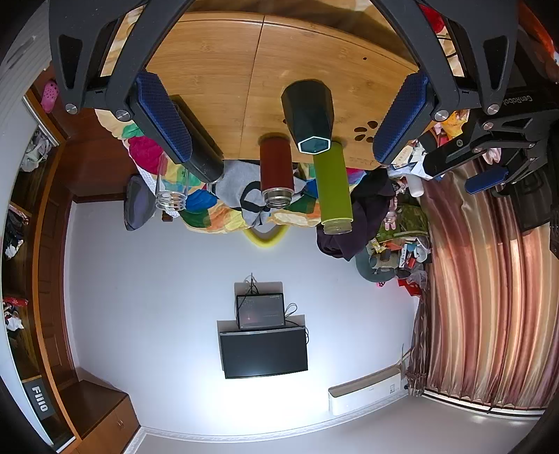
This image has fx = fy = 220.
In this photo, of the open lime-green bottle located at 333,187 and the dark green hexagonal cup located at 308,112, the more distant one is the open lime-green bottle.
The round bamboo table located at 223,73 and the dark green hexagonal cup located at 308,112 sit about 12.7 cm from each other.
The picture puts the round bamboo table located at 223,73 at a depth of 23.0 cm.
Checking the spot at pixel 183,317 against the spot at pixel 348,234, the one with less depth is the spot at pixel 348,234.
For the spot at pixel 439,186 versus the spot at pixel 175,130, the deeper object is the spot at pixel 439,186.
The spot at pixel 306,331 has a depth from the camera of 178.3 cm.
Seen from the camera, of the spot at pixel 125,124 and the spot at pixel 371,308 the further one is the spot at pixel 371,308.
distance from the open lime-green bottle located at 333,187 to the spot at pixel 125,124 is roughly 52.1 cm
